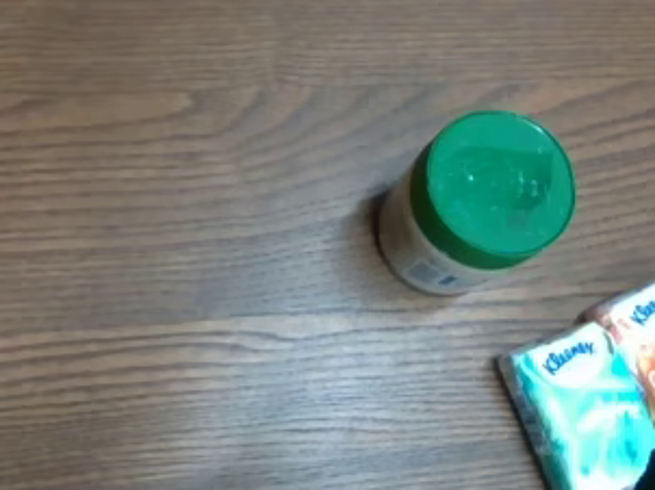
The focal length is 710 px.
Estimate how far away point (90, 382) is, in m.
0.328
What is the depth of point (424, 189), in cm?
29.1
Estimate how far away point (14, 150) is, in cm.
35.5
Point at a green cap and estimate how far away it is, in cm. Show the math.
Location: (495, 172)
Edge pixels: (438, 246), (549, 134)
Apparent size = sqrt((549 - 438)**2 + (246 - 134)**2) = 158 px
True size ~ 6.9 cm
Distance = focal length * true size / apparent size = 710 * 6.9 / 158 = 31.0 cm
